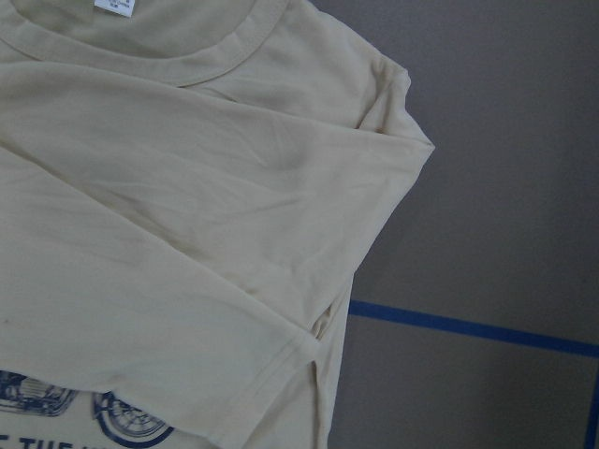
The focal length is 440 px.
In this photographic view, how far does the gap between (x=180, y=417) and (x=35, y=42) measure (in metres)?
0.236

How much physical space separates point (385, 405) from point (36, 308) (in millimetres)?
228

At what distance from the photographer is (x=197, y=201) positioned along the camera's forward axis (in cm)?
26.8

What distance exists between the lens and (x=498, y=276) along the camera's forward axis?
31.2cm

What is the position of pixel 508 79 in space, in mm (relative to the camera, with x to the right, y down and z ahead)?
(149, -105, 310)

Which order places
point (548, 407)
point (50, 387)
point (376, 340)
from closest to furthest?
point (50, 387) → point (376, 340) → point (548, 407)

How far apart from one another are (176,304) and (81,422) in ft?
0.285

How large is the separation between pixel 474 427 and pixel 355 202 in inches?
7.27

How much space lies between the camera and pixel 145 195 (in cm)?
26.2

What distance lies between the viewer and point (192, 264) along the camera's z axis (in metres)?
0.268

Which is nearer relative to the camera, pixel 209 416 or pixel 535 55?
pixel 209 416

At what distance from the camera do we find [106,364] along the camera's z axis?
253mm

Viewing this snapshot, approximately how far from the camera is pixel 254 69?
0.898 ft

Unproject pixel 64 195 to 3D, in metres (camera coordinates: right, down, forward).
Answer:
(-0.137, -0.019, 0.253)

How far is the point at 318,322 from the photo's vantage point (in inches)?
11.25

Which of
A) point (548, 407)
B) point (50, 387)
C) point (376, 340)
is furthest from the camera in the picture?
point (548, 407)

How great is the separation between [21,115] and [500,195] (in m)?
0.311

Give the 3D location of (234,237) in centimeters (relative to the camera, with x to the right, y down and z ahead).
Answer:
(-4.1, 0.6, 27.3)

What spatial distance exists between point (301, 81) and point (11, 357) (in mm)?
236

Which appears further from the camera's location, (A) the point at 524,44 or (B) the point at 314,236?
(A) the point at 524,44

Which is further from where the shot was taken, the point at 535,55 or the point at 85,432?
the point at 535,55

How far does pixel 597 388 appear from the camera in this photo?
0.331m

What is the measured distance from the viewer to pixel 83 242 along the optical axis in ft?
0.838
